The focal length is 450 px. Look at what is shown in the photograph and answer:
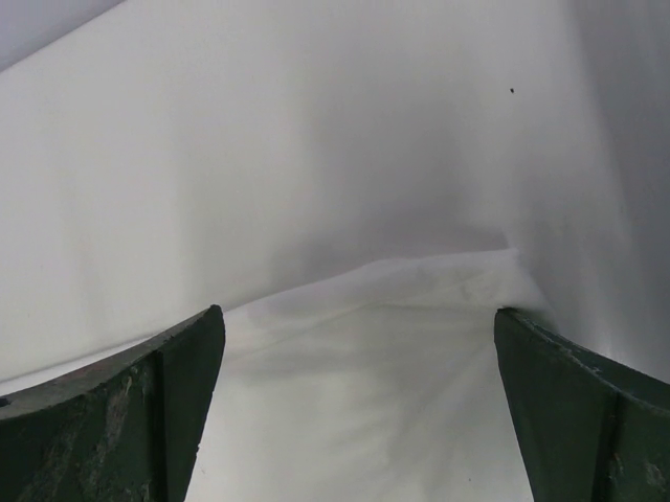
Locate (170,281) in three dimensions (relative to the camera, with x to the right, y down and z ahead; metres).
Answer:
(-0.071, 0.014, 0.203)

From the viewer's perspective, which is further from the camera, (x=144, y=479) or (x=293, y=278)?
(x=293, y=278)

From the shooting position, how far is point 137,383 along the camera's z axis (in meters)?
0.094

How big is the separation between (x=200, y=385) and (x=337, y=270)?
6.5 centimetres

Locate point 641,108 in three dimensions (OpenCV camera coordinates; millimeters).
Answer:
(94, -44, 131)

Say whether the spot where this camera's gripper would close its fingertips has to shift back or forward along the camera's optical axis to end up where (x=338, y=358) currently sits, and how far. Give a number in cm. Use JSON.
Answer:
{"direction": "forward", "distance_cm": 2.4}

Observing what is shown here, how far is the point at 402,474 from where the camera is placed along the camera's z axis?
0.537 ft

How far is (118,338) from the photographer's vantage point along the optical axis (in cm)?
21.6

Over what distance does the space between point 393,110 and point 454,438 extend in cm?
11.9

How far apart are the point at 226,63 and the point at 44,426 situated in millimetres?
159

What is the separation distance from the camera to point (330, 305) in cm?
17.2

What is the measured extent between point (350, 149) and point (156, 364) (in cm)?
10.2

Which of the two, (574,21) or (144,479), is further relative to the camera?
(574,21)

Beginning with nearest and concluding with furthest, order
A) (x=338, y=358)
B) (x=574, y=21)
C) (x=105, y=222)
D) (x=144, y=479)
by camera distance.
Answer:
(x=144, y=479), (x=574, y=21), (x=338, y=358), (x=105, y=222)

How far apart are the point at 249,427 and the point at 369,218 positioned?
0.328 ft

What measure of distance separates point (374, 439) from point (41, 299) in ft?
0.590

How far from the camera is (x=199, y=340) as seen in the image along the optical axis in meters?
0.127

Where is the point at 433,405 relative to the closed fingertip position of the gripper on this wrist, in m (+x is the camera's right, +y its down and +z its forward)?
(0.027, 0.034, 0.010)

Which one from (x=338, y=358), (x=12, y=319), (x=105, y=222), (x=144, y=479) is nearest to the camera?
(x=144, y=479)

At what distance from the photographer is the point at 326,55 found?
0.172 meters

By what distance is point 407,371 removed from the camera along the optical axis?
162 millimetres

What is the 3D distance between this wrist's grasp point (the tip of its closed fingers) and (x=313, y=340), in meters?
0.034

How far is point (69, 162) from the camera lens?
22.5 centimetres

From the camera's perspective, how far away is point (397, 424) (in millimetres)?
164

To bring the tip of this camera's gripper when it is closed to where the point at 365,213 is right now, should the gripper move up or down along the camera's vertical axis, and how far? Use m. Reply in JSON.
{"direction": "up", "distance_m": 0.035}

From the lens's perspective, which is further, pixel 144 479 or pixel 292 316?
pixel 292 316

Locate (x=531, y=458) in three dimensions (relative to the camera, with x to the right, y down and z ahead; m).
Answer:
(0.051, 0.054, 0.113)
